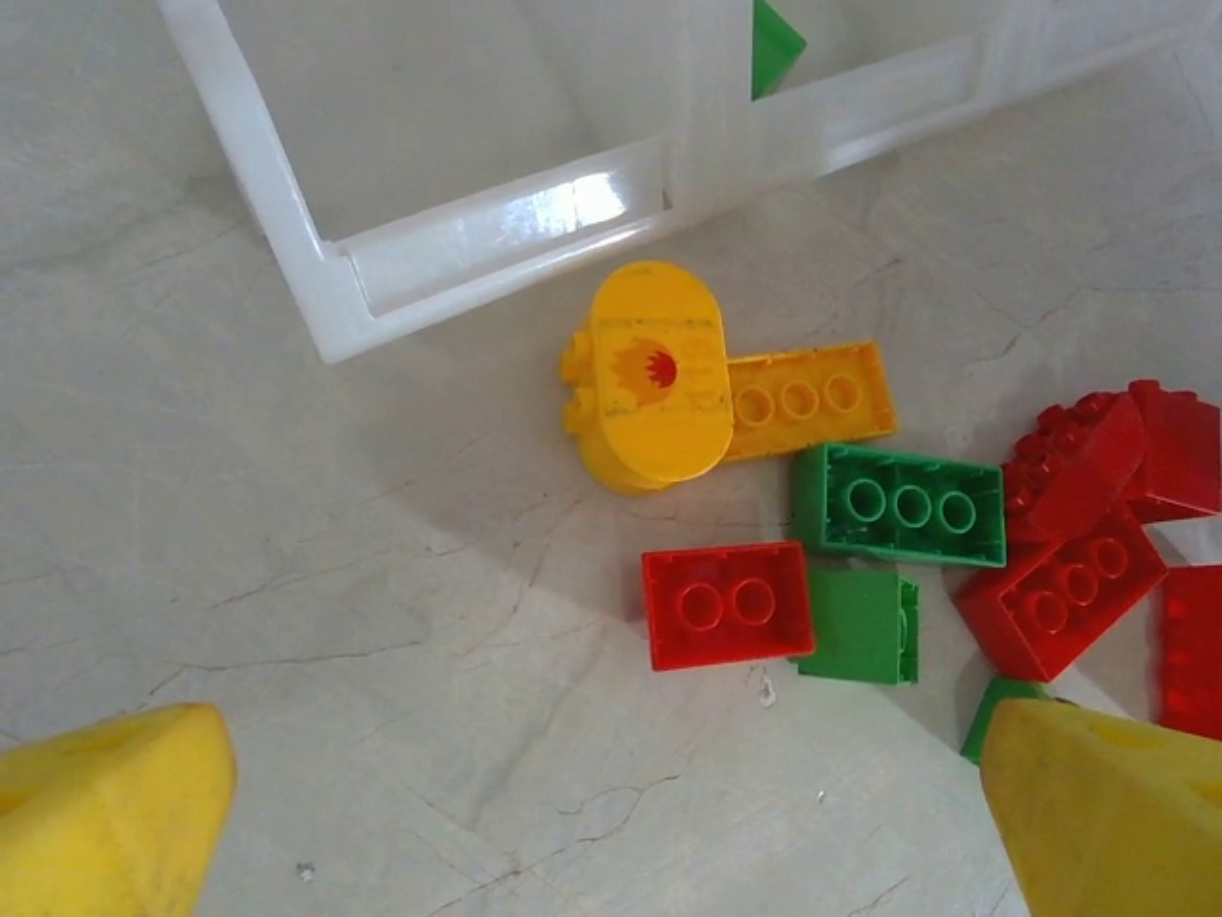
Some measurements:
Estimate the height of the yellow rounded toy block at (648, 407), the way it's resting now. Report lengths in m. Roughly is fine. 0.03 m
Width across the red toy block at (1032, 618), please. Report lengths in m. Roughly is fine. 0.04 m
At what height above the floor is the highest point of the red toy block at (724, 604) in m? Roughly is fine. 0.02 m
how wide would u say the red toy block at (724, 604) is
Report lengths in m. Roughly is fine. 0.03 m
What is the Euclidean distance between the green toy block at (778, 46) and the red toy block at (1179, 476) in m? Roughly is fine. 0.19 m
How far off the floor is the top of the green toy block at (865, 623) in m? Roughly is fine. 0.03 m
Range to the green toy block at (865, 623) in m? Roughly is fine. 0.21 m
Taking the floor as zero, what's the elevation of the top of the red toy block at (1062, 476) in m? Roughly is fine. 0.03 m
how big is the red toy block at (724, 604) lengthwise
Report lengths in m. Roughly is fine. 0.05 m
